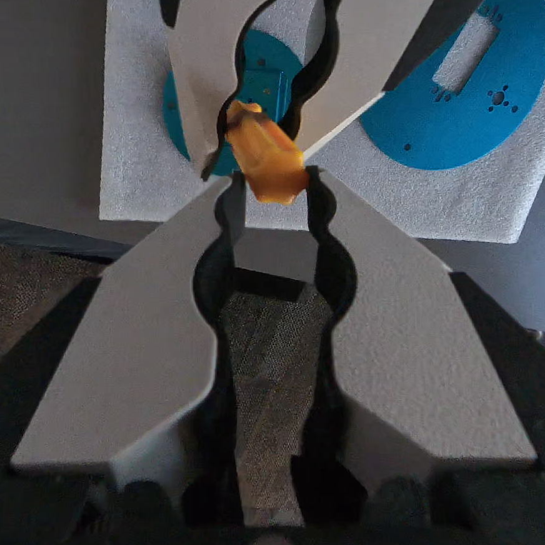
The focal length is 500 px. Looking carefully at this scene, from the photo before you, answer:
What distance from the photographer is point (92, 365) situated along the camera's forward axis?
0.079 meters

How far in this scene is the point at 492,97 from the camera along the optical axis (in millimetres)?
288

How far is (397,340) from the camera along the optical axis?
8.2 centimetres

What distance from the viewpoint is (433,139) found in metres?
0.295

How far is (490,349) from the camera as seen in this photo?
0.081 m

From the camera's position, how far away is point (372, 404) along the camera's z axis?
0.238 ft

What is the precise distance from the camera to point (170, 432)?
7.1 cm

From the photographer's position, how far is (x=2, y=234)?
0.463 m
